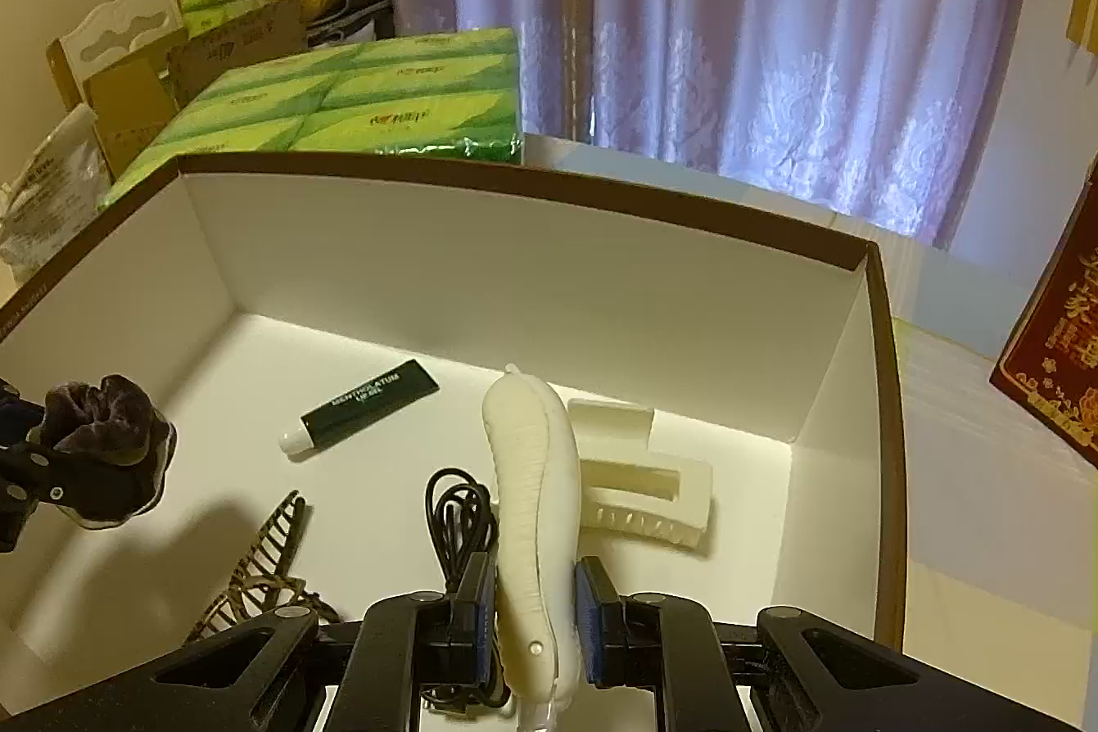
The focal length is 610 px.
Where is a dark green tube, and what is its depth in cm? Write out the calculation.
Position in the image: (365, 402)
Opposite edges: (281, 449), (428, 372)
Size in the image = sqrt((428 - 281)**2 + (449 - 372)**2) = 166 px
True size ~ 8.2 cm
Distance from the camera = focal length * true size / size in the image = 610 * 8.2 / 166 = 30.1 cm
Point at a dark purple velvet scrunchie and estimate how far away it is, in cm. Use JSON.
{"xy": [107, 414], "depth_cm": 18.0}
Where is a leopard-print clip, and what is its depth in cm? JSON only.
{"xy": [259, 578], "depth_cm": 21.5}
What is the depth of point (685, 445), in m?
0.28
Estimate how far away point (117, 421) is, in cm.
18.0
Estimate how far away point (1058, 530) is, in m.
0.23
